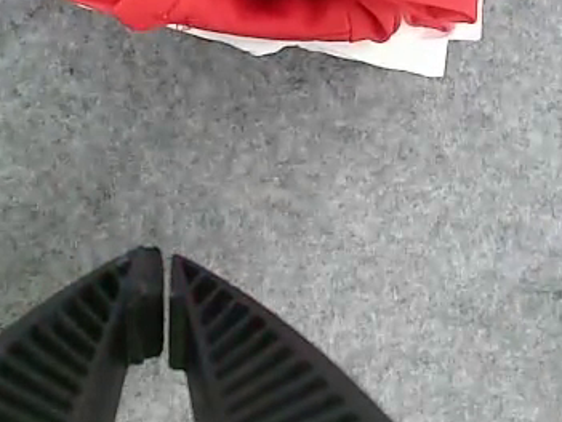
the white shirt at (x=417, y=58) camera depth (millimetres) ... 276
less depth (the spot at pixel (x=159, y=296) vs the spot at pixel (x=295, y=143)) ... spot at pixel (x=159, y=296)
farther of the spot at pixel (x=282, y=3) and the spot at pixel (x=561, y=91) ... spot at pixel (x=561, y=91)
